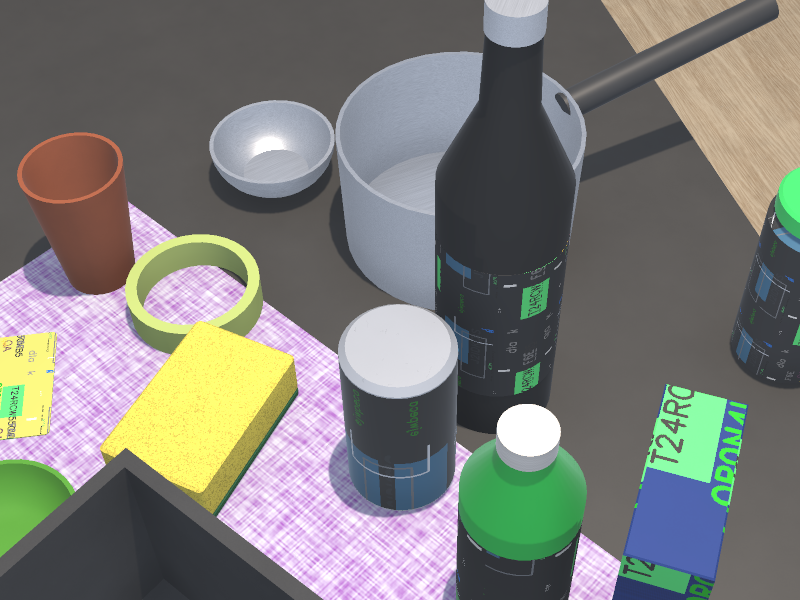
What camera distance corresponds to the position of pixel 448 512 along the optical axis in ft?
2.38

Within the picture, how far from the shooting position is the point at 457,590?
0.67 m

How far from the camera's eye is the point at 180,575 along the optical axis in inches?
26.24

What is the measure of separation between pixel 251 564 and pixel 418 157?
439 mm

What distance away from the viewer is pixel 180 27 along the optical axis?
105.4 centimetres

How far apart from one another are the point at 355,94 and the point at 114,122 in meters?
0.24

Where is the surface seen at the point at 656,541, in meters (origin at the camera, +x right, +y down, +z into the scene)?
(0.105, 0.099, 0.489)

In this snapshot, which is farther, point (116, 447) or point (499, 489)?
point (116, 447)

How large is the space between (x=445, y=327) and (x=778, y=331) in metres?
0.23

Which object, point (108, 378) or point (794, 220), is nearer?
point (794, 220)

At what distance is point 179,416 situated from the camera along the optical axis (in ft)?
2.39

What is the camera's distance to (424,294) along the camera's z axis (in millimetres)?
823

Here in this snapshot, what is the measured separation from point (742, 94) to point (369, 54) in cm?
122.0

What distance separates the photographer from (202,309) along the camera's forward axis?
835 mm

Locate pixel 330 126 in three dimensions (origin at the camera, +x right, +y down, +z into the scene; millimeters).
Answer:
(-53, -132, 909)

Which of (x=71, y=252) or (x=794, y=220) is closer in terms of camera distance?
(x=794, y=220)

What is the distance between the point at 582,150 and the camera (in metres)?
0.80
